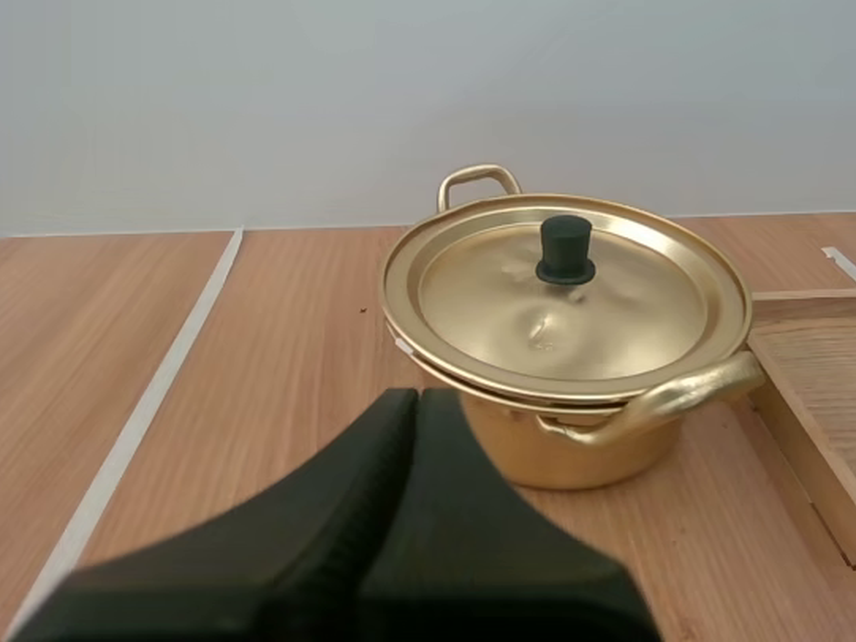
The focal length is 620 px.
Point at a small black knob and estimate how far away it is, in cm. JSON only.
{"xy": [565, 234], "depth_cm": 27.2}
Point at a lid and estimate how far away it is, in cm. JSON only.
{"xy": [541, 298], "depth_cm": 27.3}
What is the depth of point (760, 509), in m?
0.265
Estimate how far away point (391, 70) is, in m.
0.438
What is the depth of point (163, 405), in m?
0.321
